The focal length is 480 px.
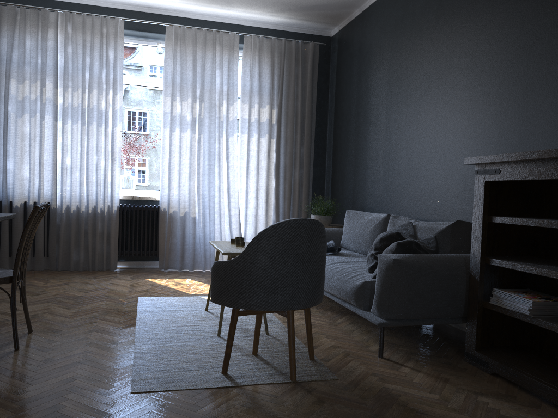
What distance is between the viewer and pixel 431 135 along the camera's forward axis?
3.92 meters

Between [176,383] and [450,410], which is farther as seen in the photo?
[176,383]

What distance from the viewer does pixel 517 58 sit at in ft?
9.90

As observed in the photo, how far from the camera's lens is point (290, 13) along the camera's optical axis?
5.53m

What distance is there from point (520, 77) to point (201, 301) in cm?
284

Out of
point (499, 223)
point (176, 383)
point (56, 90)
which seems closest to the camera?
point (176, 383)

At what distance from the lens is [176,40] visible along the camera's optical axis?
542 centimetres

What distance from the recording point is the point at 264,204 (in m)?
5.84

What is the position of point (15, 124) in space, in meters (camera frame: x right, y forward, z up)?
(-2.77, 5.09, 0.97)

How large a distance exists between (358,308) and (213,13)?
4.11 meters

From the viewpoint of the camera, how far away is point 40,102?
203 inches

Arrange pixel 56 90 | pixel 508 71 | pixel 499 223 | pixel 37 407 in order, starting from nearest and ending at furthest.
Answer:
pixel 37 407 → pixel 499 223 → pixel 508 71 → pixel 56 90

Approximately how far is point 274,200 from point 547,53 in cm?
354

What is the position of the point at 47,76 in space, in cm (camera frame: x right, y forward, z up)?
(-247, 516, 150)

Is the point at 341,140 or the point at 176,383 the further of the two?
the point at 341,140

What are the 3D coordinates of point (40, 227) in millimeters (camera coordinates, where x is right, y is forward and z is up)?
(-2547, 5163, -113)

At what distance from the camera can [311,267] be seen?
240 cm

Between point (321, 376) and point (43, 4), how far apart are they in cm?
502

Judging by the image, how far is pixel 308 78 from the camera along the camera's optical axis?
19.2 feet

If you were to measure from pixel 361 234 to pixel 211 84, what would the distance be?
103 inches

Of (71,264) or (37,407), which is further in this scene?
(71,264)

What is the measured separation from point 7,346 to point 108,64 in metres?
3.48

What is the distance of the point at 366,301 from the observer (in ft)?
9.77
